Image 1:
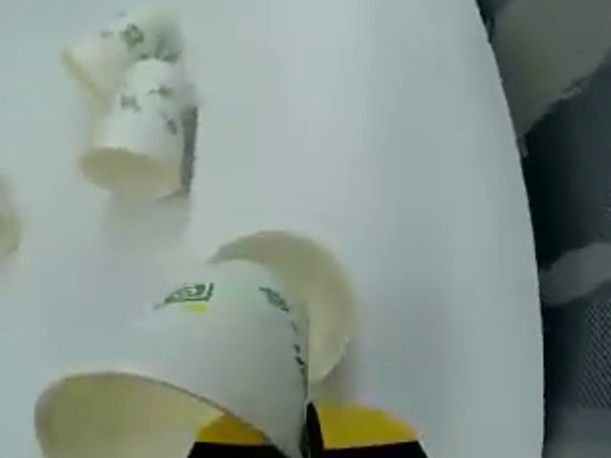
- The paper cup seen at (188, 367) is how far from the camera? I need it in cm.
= 8.1
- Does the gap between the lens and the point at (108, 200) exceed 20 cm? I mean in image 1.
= yes
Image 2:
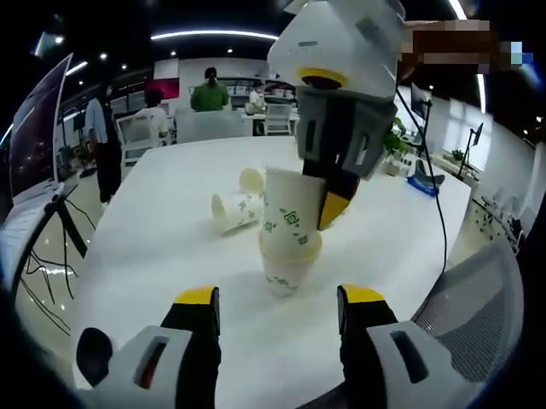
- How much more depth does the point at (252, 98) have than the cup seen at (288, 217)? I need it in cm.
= 329.7
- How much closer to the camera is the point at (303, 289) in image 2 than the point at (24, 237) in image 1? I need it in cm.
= 6.0
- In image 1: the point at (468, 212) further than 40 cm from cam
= no
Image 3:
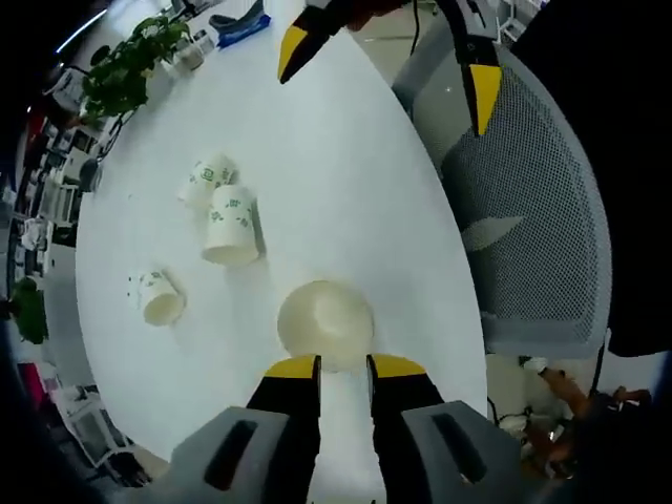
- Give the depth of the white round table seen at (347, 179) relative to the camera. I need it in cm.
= 27.7
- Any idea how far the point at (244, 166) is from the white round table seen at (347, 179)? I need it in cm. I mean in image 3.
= 16.0
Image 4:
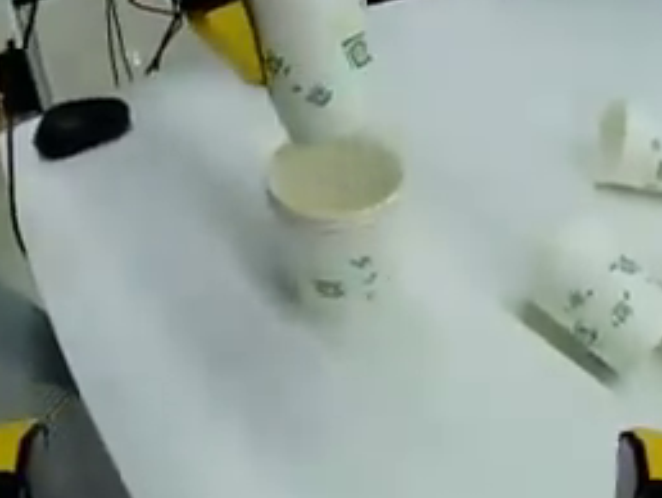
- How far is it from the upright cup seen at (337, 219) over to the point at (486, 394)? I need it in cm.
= 13.3
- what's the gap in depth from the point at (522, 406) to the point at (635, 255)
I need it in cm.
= 7.8
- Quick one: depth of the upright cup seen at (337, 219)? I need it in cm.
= 26.2
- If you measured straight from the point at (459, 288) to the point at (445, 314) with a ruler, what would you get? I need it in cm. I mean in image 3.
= 3.7
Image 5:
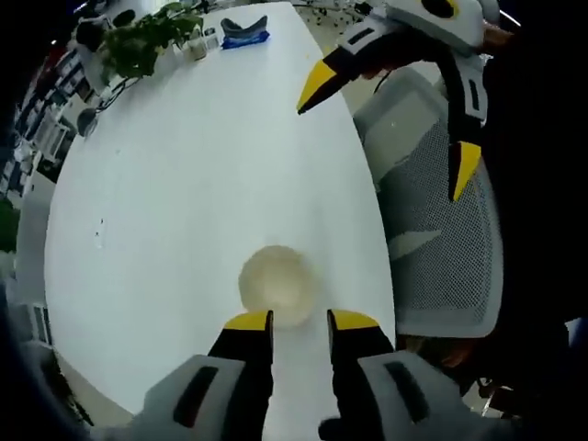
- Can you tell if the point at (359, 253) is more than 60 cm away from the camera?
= no
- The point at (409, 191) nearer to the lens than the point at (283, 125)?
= yes
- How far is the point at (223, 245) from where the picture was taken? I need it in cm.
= 28.1
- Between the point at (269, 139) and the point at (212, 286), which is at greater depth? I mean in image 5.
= point at (269, 139)
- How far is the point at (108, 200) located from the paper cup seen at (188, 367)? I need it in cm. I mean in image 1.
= 26.2
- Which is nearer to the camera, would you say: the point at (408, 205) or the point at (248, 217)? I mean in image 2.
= point at (248, 217)
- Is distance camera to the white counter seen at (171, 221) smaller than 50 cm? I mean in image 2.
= yes
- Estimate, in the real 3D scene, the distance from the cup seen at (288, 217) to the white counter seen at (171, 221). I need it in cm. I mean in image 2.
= 30.8
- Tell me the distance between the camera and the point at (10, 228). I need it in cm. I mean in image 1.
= 28.7
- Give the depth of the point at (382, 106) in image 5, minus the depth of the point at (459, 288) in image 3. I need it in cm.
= 6.2
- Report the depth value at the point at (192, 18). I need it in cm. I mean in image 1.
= 34.6
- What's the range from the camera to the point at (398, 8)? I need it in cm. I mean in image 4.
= 70.7
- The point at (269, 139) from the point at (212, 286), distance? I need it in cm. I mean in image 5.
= 27.1
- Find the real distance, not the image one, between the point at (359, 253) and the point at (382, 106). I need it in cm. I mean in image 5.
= 28.4
